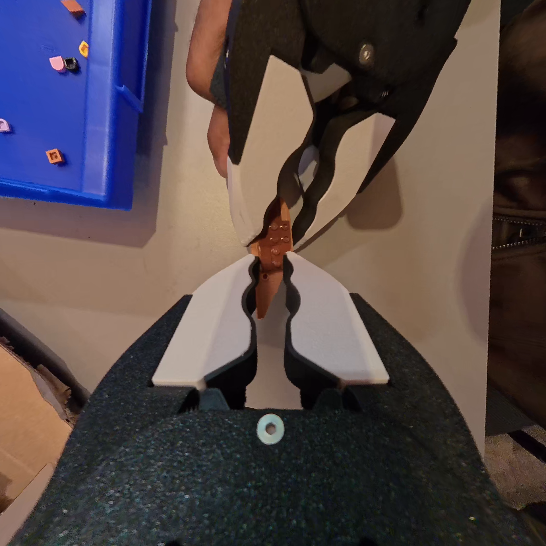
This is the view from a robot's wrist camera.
Taking depth into account, the spot at 438,303 and the spot at 294,171 are 16.9 centimeters apart.
Taking depth into account, the spot at 467,53 and the spot at 420,186 are 10.4 centimeters apart.
Taking depth into account, the spot at 177,61 and the spot at 294,237 are 15.2 centimeters apart.
The camera sees the spot at 467,53 at a depth of 17.7 centimeters.
Relative to the camera, the spot at 294,171 sits at a depth of 17.9 centimeters.
From the camera's viewpoint, the closer of the spot at 381,298 and the spot at 294,237 is the spot at 294,237.
When the spot at 438,303 and the spot at 177,61 are compared by camera distance, the farther is the spot at 438,303.
